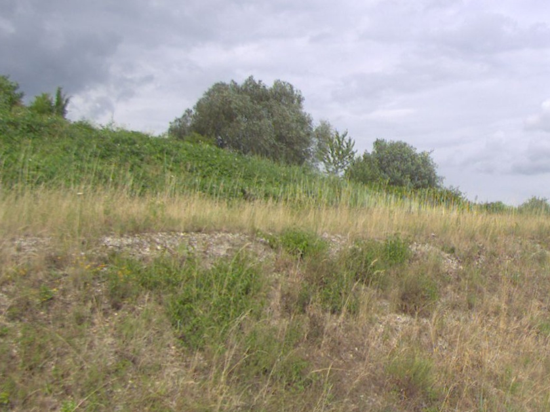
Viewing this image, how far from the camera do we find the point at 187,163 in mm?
23804

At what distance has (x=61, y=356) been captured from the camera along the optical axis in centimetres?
569

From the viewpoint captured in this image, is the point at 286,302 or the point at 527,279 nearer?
the point at 286,302

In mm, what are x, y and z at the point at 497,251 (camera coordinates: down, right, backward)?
(741, 3852, -10819)

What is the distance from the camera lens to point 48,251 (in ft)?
22.4

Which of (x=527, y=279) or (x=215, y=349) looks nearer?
(x=215, y=349)

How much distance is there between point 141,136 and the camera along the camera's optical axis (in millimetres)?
24989

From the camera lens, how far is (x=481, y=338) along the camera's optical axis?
312 inches

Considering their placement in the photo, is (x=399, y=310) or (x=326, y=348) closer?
(x=326, y=348)

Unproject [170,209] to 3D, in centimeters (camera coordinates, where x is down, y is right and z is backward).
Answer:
(7, -136, -917)

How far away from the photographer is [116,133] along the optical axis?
75.2 feet

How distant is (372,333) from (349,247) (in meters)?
1.75

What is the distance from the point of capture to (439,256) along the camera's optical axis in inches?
372

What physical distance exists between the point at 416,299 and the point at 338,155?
51413 millimetres

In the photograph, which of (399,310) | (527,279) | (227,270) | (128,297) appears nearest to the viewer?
(128,297)

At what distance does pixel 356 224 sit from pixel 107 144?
14.2m

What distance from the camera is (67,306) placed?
628cm

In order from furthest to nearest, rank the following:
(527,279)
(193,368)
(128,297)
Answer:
(527,279), (128,297), (193,368)

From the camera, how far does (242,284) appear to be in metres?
6.92

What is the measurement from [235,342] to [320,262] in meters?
1.89

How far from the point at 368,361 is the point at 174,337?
6.65 ft

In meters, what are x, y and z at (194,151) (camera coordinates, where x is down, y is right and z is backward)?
(-1.94, -2.94, -26.05)

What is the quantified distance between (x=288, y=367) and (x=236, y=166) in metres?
20.3
